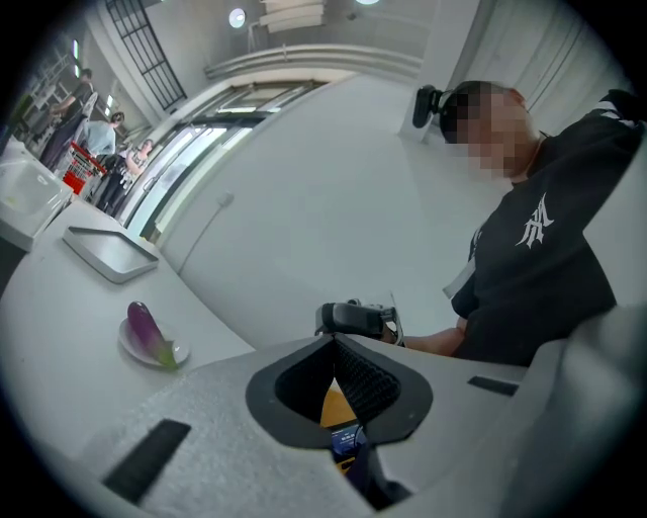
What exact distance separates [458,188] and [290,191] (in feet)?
3.83

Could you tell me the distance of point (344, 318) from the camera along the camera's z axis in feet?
0.48

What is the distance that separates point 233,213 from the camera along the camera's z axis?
2.610ft

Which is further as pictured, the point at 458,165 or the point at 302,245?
the point at 458,165

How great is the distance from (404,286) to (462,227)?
23.08 inches

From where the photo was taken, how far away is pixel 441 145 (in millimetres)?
1012

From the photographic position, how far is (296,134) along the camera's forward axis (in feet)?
3.32

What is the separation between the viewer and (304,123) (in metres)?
1.06

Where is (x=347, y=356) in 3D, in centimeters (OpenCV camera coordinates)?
(1.2, 6.1, 8.4)

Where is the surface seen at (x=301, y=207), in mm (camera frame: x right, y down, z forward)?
(-138, -266, 797)

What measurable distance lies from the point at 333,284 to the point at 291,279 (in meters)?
0.19

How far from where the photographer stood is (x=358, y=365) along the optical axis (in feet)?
0.24

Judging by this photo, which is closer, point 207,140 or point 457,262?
point 457,262

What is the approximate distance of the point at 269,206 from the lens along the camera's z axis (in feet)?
2.64

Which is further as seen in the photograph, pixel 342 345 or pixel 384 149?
pixel 384 149

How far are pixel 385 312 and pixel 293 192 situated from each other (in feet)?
2.68

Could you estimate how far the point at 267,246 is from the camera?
0.73 meters
